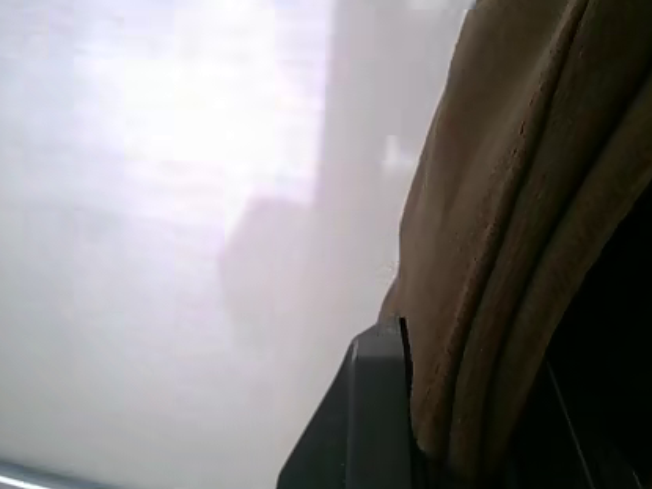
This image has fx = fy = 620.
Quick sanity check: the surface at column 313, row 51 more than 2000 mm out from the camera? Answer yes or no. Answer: No.
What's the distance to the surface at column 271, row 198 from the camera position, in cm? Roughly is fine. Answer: 88 cm.
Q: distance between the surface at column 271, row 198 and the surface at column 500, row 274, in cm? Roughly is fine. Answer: 83 cm.
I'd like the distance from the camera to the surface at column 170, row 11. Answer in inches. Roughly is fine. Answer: 34 in.
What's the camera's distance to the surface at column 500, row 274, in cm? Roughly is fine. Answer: 6 cm.
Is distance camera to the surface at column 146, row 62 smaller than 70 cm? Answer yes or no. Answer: No.
